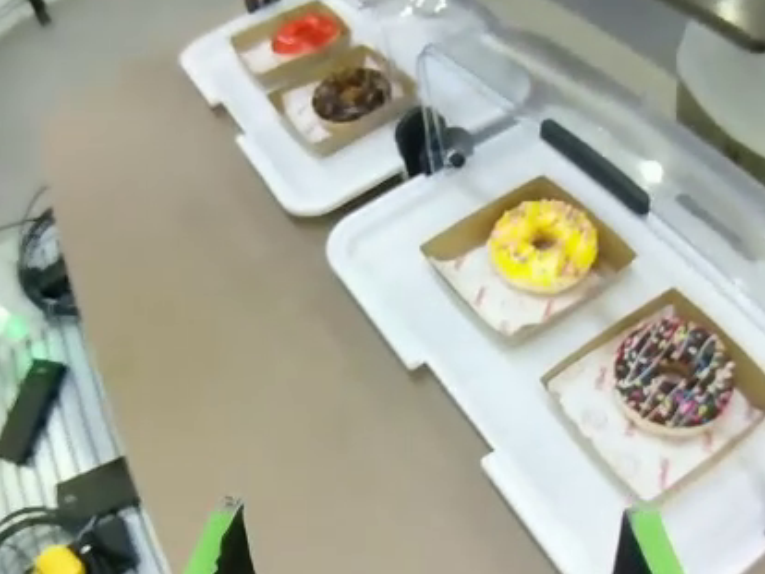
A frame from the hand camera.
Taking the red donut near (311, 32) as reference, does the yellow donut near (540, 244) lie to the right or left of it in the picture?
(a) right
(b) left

(a) right

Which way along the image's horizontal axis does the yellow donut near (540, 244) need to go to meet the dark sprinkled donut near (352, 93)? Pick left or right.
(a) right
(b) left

(b) left

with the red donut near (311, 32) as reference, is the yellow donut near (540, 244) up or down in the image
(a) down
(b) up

(a) down

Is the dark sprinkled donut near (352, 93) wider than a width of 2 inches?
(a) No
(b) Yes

(b) Yes

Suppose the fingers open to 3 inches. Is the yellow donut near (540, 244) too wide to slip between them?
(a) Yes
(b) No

(a) Yes

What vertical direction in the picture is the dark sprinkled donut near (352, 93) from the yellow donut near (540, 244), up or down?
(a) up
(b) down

(a) up

